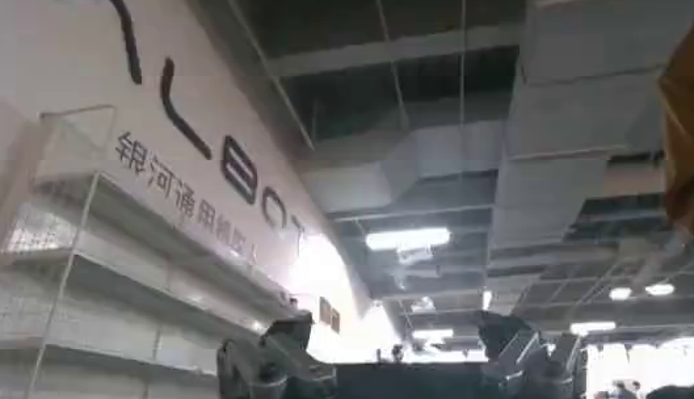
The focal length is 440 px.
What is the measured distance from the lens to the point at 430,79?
5083mm

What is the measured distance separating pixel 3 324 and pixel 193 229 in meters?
1.471

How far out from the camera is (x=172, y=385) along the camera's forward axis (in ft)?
8.618

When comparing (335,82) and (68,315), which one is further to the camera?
(335,82)

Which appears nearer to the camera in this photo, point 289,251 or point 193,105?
point 193,105

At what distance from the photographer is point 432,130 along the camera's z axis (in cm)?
521.3

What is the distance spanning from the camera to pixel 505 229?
627.9 centimetres

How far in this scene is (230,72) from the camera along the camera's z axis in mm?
4024

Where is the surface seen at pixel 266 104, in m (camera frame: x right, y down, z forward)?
(-0.857, -1.024, 4.841)

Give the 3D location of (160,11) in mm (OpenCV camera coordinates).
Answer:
(-1254, -1269, 3084)

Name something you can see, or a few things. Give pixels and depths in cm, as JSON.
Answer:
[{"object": "ceiling", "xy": [479, 116], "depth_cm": 500.7}]

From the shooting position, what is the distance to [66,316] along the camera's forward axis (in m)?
1.966

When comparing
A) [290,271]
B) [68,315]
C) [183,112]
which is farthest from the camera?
[290,271]

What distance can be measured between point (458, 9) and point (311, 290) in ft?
11.824

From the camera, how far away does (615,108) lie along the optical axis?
3.603 m

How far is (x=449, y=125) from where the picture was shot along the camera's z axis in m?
5.089

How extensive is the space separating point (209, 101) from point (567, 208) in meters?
4.476

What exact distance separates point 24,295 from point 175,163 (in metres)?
1.382
